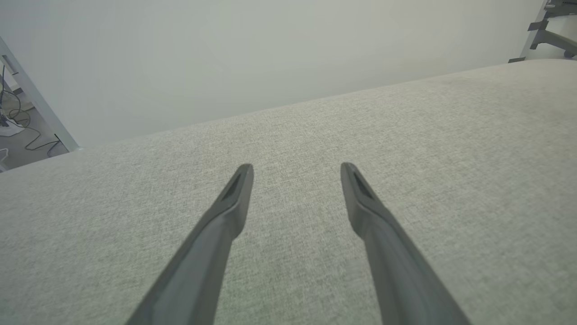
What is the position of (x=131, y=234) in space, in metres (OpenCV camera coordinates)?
(-0.092, 0.047, 0.128)

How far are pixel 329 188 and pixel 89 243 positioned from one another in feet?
0.490

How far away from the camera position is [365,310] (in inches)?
3.43

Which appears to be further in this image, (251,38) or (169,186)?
(251,38)

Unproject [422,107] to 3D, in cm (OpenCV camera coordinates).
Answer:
(13.3, -4.7, 21.4)

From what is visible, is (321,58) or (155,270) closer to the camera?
(155,270)

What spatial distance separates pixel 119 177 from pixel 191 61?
27.5 centimetres

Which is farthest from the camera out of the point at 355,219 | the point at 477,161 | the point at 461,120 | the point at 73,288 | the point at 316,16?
the point at 316,16

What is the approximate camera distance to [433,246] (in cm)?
10.4

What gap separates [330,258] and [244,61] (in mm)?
387

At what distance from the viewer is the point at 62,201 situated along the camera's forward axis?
0.526 feet

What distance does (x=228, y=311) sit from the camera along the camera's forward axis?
9.2cm

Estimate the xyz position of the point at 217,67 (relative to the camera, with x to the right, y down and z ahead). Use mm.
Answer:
(-128, -160, 398)

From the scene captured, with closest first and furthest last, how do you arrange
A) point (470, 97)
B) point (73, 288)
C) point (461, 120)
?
point (73, 288) < point (461, 120) < point (470, 97)

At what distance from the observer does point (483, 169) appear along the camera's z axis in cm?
13.8

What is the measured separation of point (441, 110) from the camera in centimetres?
20.4

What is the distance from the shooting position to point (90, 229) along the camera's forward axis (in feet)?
0.442

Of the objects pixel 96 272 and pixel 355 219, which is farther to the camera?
pixel 96 272

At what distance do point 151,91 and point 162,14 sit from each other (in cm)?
12.9

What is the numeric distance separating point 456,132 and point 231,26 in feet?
1.192

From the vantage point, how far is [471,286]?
8.9 cm

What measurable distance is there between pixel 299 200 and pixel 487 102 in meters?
0.218

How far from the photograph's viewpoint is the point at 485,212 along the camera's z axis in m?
0.115
